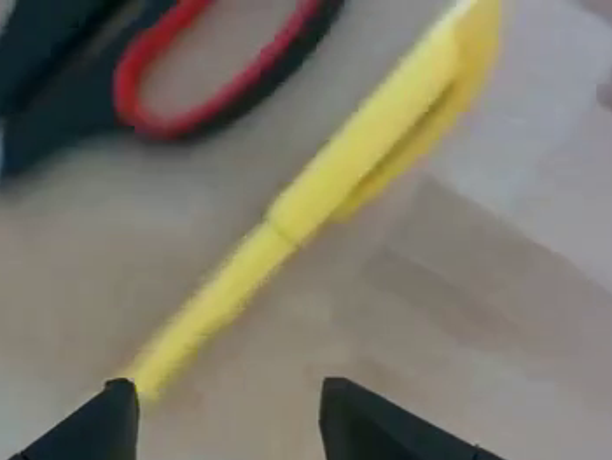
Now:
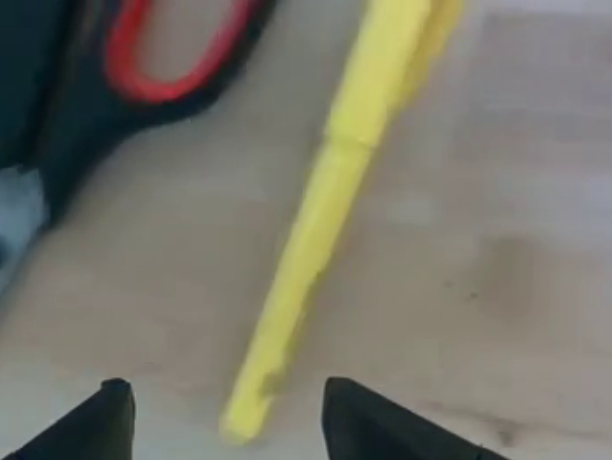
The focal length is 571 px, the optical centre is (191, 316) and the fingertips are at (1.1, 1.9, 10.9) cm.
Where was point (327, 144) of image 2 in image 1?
[263, 227]
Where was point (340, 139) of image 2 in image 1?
[274, 227]
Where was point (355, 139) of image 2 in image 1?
[286, 232]
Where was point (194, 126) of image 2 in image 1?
[161, 160]
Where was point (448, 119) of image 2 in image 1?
[364, 247]
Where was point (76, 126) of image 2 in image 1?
[60, 111]
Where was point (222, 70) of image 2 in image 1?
[205, 126]
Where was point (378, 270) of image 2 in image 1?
[259, 347]
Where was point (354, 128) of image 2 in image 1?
[289, 223]
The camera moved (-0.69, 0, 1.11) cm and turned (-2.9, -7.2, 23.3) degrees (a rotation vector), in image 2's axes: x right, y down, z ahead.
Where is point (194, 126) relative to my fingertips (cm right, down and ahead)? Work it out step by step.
In image 1: (161, 160)
Lens distortion: small
With the camera's turn undone = (161, 160) rotated by (2.9, 7.2, -23.3) degrees = (165, 141)
Disparity in x = 165 - 194 = -29 px
Pixels from centre = 165 - 191 = -26 px
Depth = (focal length × move right - pixels from centre × move ahead) / disparity = (571 × (-0.69) - (-26) × 1.11) / (-29) = (-393.99 - (-28.86)) / (-29) = -365.13 / (-29) = 12.6 cm
Right of the camera = (x - centre x) × depth / focal length = (194 - 191) × 12.6 / 571 = 0.1 cm
Down from the camera = (y - centre y) × depth / focal length = (126 - 316) × 12.6 / 571 = -4.2 cm
Offset = (right, down, depth) - fingertips = (0.1, -4.2, 12.6) - (1.1, 1.9, 10.9) = (-1.0, -6.1, 1.7) cm
Between the fingers? no
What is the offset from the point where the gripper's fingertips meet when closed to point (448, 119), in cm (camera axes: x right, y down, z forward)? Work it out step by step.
In image 1: (364, 247)
Lens distortion: small
With the camera's turn undone = (364, 247) rotated by (2.9, 7.2, -23.3) degrees = (396, 133)
Disparity in x = 396 - 448 = -52 px
Pixels from centre = 396 - 191 = 205 px
Depth = (focal length × move right - pixels from centre × move ahead) / disparity = (571 × (-0.69) - 205 × 1.11) / (-52) = (-393.99 - 227.55) / (-52) = -621.54 / (-52) = 12.0 cm
Right of the camera = (x - centre x) × depth / focal length = (448 - 191) × 12.0 / 571 = 5.4 cm
Down from the camera = (y - centre y) × depth / focal length = (119 - 316) × 12.0 / 571 = -4.1 cm
Offset = (right, down, depth) - fingertips = (5.4, -4.1, 12.0) - (1.1, 1.9, 10.9) = (4.3, -6.0, 1.1) cm
Between the fingers? no
